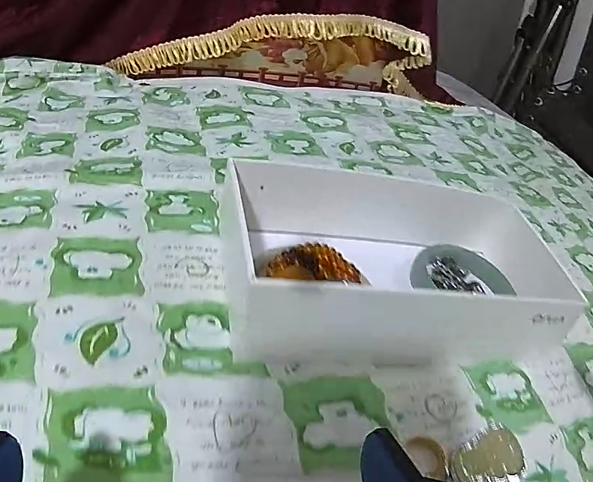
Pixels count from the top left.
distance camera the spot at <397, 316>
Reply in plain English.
The spot at <397, 316> sits about 185 mm away.
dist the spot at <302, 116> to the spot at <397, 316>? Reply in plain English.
I get 276 mm.
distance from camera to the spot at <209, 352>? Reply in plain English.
Roughly 185 mm.
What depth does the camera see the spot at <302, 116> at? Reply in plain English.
I'd estimate 418 mm.
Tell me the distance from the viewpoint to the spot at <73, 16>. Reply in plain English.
Maybe 364 mm.
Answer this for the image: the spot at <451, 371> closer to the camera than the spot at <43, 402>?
no
